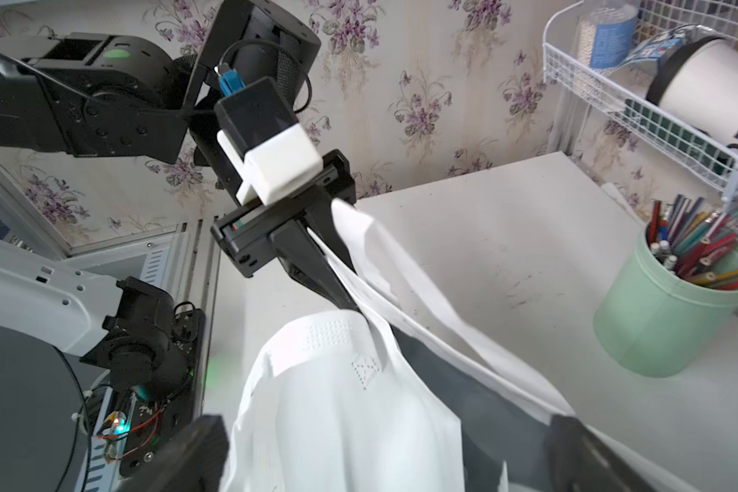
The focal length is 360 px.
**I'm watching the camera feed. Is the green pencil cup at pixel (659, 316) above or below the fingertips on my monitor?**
Above.

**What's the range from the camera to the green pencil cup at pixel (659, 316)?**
37.1 cm.

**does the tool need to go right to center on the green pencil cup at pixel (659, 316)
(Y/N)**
Y.

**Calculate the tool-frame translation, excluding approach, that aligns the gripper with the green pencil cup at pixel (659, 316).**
28.6 cm to the right, then 15.2 cm down.

